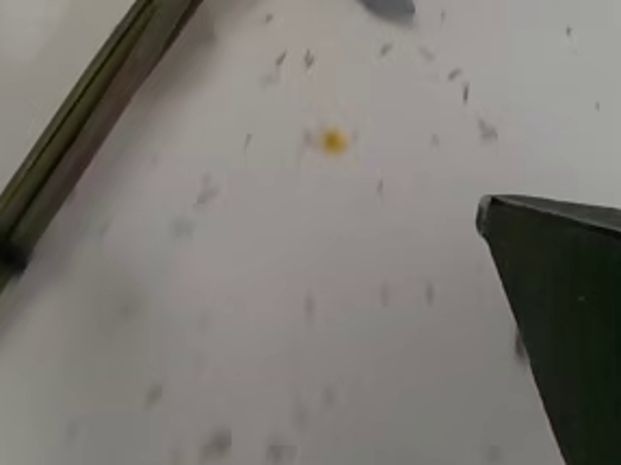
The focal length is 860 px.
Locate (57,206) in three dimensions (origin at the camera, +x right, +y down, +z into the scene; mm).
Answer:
(-44, -4, 144)

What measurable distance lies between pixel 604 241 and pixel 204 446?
0.097 metres

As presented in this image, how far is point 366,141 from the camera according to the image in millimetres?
191

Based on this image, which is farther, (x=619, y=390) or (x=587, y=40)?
(x=587, y=40)

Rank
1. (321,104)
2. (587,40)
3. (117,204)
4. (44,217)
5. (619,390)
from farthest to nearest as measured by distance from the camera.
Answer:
(587,40), (321,104), (117,204), (44,217), (619,390)

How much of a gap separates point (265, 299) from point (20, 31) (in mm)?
72

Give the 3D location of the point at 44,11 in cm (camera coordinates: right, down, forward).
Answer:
(-5.3, -4.4, 16.2)

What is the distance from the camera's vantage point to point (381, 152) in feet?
0.629

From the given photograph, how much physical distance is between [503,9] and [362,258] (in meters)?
0.076

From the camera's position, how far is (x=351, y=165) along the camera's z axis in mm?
188

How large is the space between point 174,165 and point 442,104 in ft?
0.221

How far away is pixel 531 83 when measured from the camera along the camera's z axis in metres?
0.214

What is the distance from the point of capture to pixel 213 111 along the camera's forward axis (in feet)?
0.575

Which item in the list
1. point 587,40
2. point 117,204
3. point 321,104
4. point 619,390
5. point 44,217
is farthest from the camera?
point 587,40

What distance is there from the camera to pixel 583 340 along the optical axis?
0.301 feet

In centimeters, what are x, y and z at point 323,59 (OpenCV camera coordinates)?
(0.3, -3.8, 19.0)

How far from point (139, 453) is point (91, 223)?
4.2 cm

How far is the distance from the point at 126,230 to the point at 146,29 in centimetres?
3.9

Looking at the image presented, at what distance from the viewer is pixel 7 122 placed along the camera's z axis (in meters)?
0.155

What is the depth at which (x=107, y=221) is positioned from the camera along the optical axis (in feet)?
0.527

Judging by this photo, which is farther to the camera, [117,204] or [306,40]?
[306,40]

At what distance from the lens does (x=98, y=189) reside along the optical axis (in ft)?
0.528

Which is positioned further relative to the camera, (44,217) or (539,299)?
(44,217)
